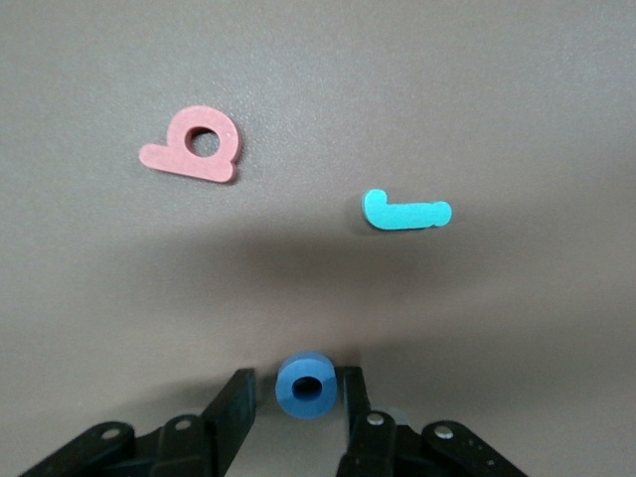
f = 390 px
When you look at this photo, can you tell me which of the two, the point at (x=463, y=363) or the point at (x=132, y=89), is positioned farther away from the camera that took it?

the point at (x=463, y=363)

